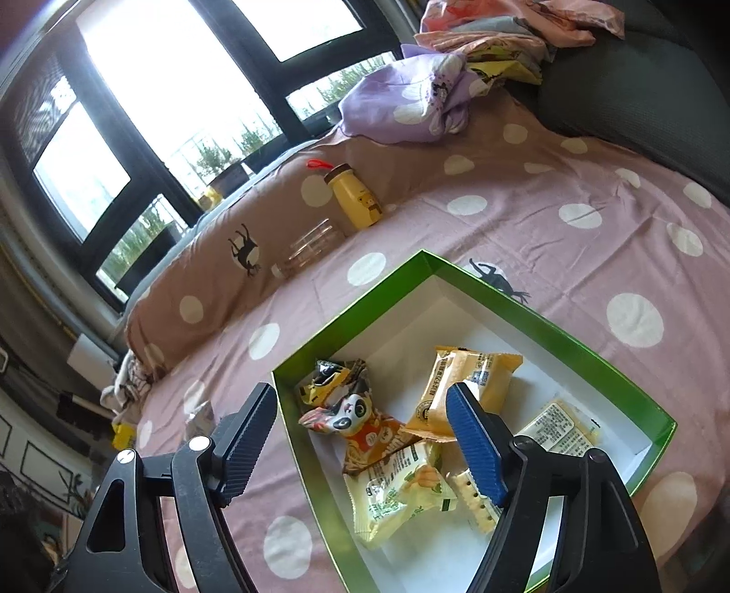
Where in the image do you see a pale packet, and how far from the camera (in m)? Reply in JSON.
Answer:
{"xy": [397, 496], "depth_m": 0.168}

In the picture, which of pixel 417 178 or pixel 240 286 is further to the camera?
pixel 240 286

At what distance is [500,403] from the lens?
195 mm

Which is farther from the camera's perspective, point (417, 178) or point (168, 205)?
point (168, 205)

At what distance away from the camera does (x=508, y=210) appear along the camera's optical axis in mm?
364

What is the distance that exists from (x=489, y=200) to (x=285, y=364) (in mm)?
391

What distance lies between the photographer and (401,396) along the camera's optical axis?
261 mm

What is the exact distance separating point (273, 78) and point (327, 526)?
134.5 centimetres

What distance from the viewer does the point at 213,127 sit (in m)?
0.921

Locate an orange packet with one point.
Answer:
(465, 378)

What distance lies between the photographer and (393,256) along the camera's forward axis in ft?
1.373

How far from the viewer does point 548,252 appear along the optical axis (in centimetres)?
28.2

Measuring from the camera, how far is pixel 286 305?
0.482 metres

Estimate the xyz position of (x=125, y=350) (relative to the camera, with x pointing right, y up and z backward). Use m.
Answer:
(-1.170, -0.187, -1.015)

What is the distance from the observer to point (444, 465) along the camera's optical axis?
7.37 inches

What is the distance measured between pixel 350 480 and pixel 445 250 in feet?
0.999

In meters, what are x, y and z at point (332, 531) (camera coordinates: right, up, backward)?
(-0.020, -0.146, -0.146)

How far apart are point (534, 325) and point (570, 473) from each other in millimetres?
137

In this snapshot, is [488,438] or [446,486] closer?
[488,438]

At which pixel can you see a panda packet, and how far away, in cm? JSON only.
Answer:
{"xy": [359, 419], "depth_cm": 20.1}
